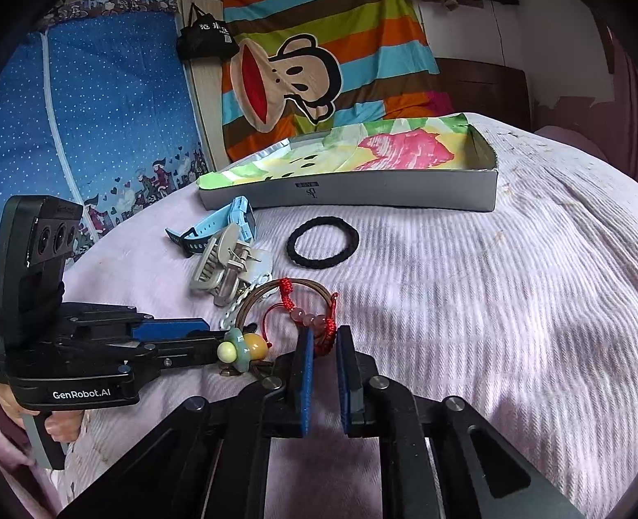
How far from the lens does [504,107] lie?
3.365 ft

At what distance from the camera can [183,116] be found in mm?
969

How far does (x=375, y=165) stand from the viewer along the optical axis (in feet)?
0.977

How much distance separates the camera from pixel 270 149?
1.435ft

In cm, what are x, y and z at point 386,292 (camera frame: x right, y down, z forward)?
(3.7, 1.8, 13.5)

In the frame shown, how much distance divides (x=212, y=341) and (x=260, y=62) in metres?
1.626

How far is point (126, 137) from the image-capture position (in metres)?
0.707

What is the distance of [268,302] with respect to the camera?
0.162 meters

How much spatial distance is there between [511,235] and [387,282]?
0.093 metres

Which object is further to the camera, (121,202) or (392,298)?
(121,202)

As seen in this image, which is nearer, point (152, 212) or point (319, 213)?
point (319, 213)

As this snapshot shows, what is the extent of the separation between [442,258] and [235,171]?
34.1 cm

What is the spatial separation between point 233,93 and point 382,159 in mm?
1390

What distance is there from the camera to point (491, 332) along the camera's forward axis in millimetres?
94

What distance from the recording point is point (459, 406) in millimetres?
60

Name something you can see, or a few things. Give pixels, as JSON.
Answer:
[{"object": "limp red cord bracelet", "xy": [314, 317]}]

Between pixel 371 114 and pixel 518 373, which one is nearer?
pixel 518 373

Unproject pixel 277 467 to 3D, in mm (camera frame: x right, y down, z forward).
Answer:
(-18, 87, 78)
